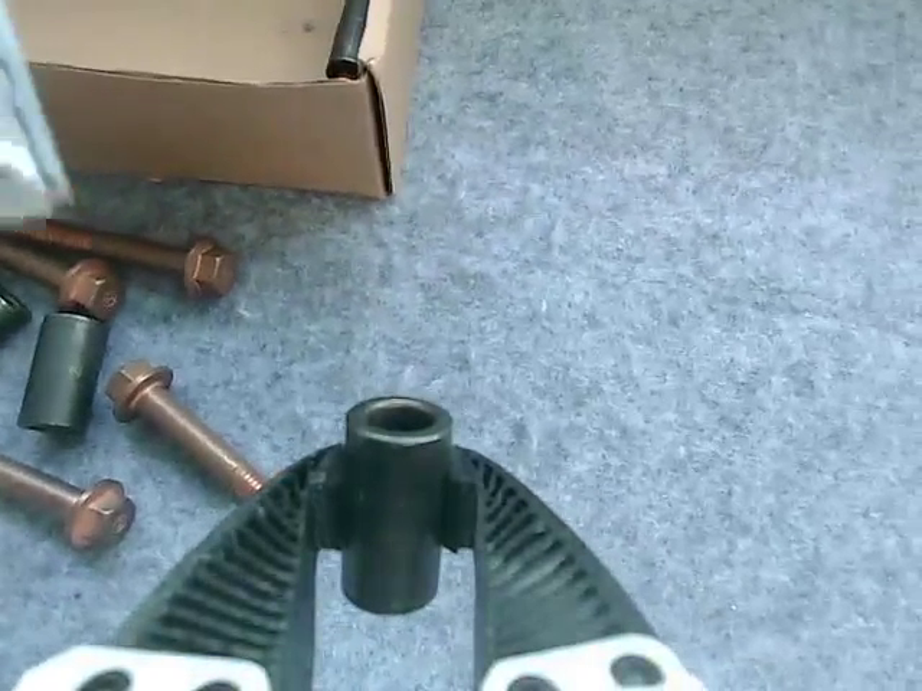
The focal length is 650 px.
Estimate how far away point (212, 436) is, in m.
0.195
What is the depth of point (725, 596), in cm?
18.9
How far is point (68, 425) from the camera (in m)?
0.188
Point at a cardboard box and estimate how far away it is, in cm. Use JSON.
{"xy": [245, 92], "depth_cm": 17.0}
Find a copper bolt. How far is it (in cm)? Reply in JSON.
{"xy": [139, 387], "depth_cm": 19.0}
